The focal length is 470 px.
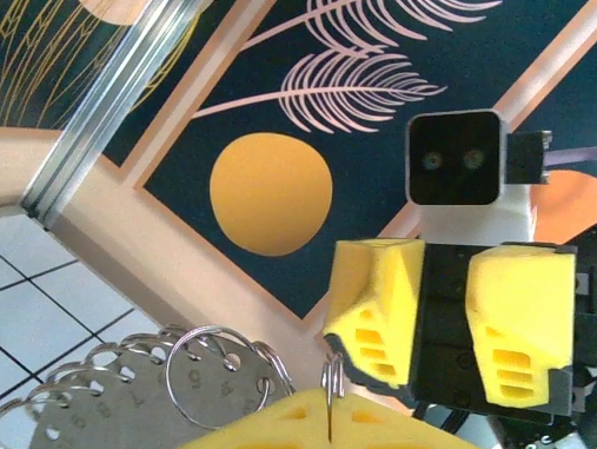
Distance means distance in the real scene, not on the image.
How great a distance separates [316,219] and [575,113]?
1.208 ft

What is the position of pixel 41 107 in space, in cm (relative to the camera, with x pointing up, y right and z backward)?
(14.3, -31.5, -59.1)

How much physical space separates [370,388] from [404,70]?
20.77 inches

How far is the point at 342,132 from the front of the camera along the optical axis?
0.643 metres

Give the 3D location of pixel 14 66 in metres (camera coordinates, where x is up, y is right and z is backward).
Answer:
(0.165, -0.297, -0.506)

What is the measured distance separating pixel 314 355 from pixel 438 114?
557 millimetres

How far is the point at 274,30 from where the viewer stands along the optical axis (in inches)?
24.96

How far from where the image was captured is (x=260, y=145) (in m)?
0.664

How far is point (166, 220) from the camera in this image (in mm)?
704

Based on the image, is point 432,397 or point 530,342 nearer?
point 530,342

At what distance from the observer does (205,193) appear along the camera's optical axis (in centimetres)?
68.9

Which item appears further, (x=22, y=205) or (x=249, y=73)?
(x=22, y=205)

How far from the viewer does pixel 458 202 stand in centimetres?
20.7

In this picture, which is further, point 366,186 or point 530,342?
point 366,186

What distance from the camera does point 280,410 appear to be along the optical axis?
80 mm

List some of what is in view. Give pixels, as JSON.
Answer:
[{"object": "keyring", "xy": [214, 377]}]

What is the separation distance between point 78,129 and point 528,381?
678 mm

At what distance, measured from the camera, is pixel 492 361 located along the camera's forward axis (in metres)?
0.133
